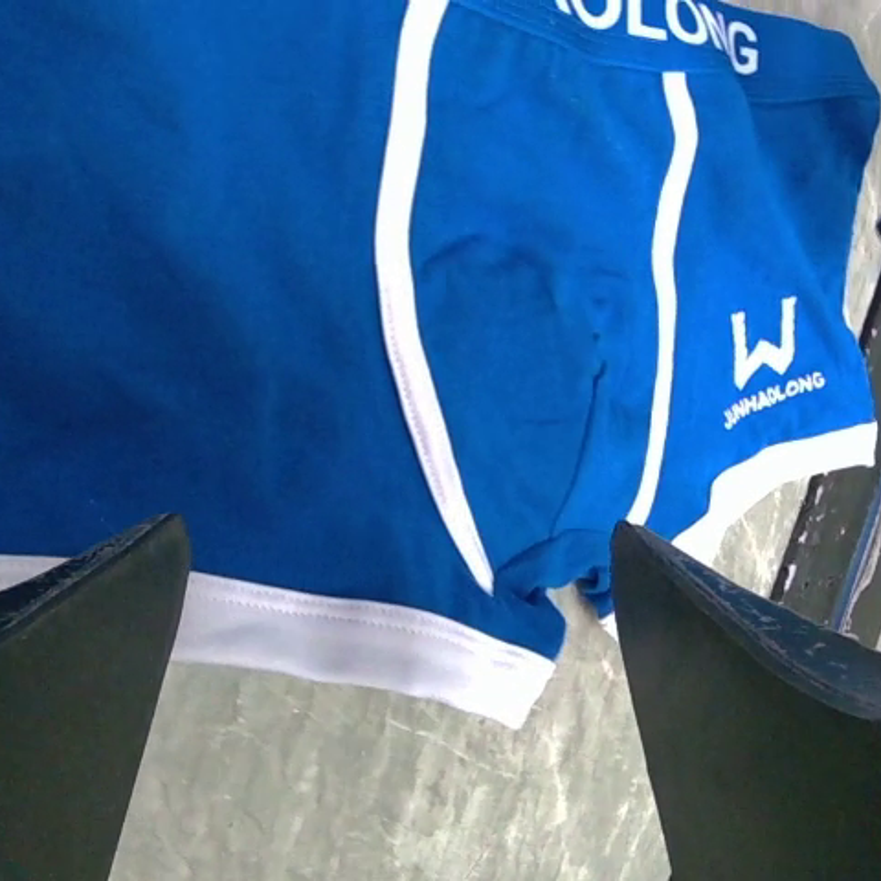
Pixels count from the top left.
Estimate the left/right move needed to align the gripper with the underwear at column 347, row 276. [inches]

0.5 inches left.

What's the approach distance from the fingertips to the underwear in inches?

2.6 inches.

